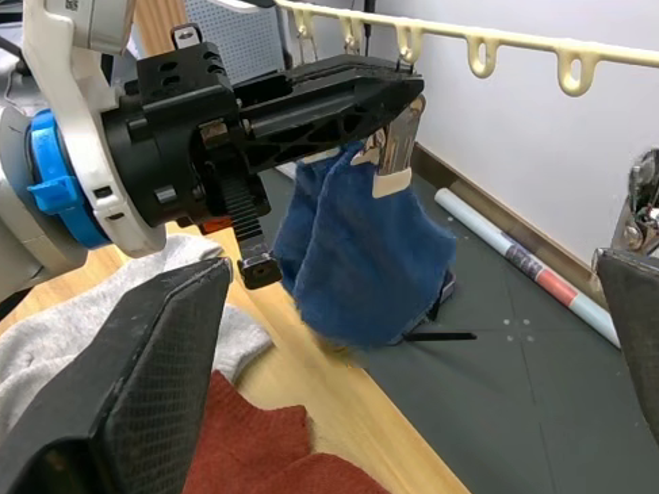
Distance of the spot at x=171, y=478 from the lens? -> about 0.079 m
Please report the distance between the lens and the spot at x=200, y=73. -> about 0.191 m
Find the distance between the spot at x=39, y=303 and the spot at x=171, y=478. -> about 0.447 m
What depth would a depth sensor at the camera report for the spot at x=383, y=123? -> about 0.212 m
Relative to the camera, is the spot at x=537, y=247 nearer than the spot at x=167, y=399? -> no
Which is the far one, the spot at x=171, y=455 or the spot at x=39, y=303? -> the spot at x=39, y=303
